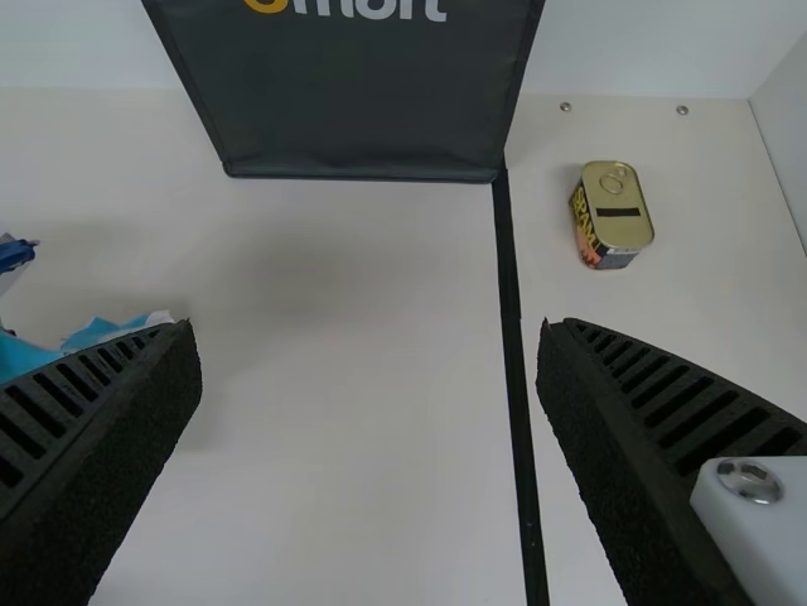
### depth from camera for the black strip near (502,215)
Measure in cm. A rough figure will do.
about 51 centimetres

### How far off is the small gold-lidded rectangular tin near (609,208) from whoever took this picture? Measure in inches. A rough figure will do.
about 18 inches

